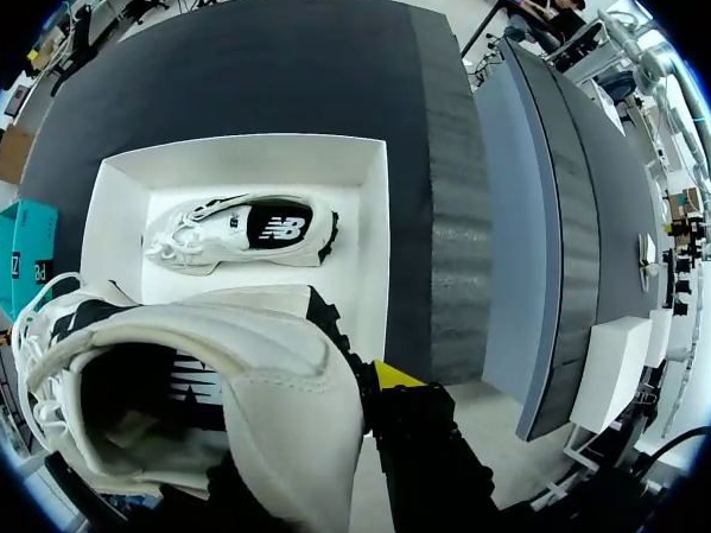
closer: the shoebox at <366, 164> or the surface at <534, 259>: the shoebox at <366, 164>
